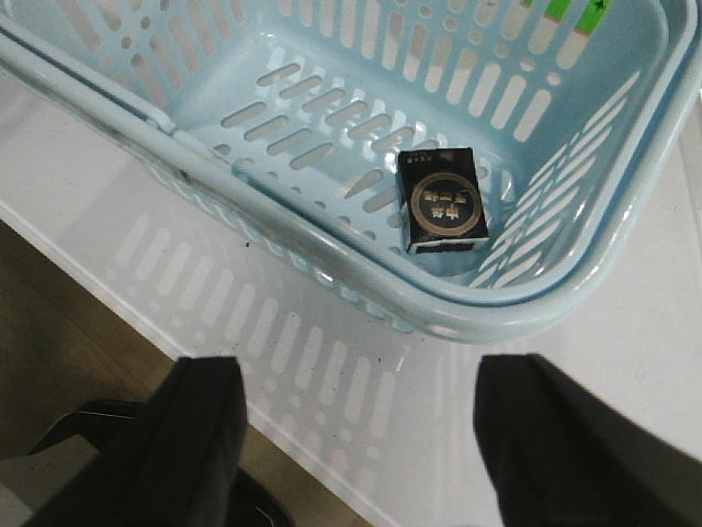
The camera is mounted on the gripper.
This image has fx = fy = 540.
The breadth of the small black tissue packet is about 5.6 cm.
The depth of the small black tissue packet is 38.3 cm.
